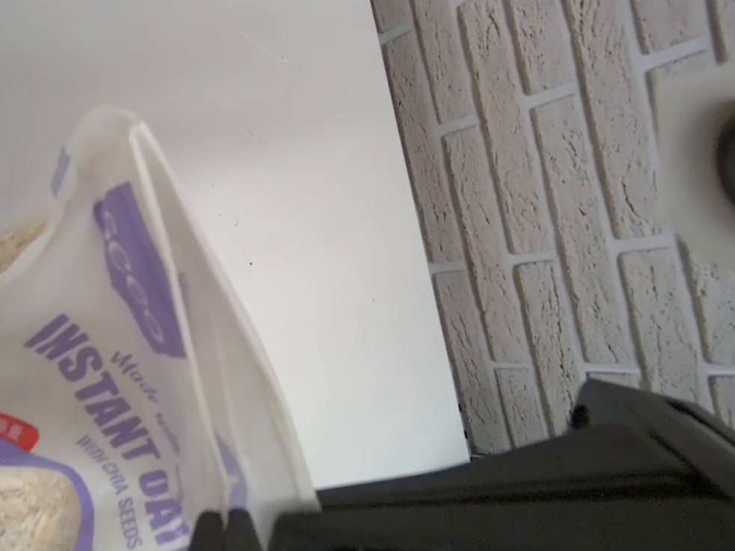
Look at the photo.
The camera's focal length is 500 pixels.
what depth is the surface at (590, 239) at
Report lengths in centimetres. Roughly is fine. 58 centimetres.
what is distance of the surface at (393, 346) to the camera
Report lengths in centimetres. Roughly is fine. 49 centimetres.
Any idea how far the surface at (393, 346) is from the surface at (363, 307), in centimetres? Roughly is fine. 5 centimetres.
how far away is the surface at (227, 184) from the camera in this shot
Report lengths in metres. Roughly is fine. 0.34 metres.
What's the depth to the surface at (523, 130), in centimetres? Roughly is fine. 58 centimetres.
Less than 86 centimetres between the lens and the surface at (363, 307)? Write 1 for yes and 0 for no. 1
